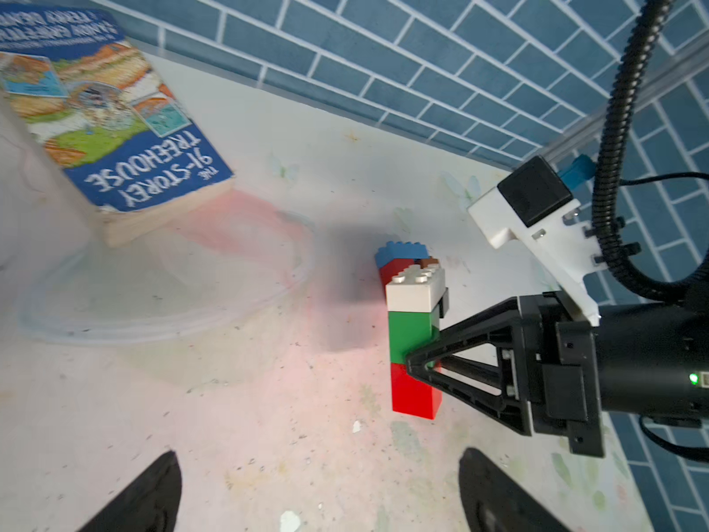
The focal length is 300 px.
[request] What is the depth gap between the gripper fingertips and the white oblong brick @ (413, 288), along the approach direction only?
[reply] 129 millimetres
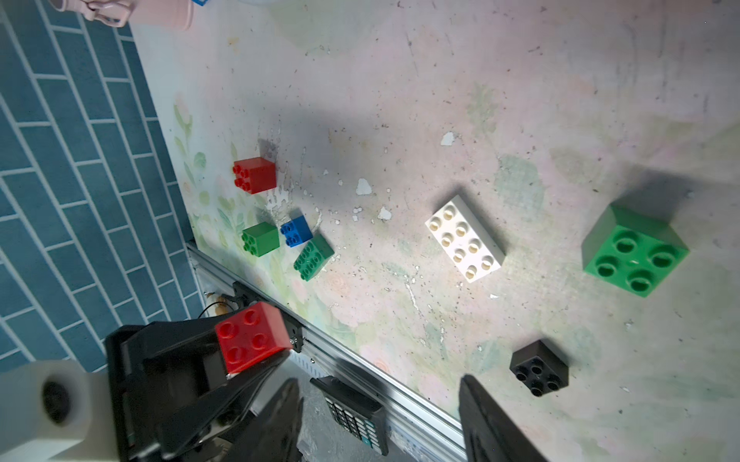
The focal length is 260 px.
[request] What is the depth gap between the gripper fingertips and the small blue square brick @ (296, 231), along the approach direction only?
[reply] 246 millimetres
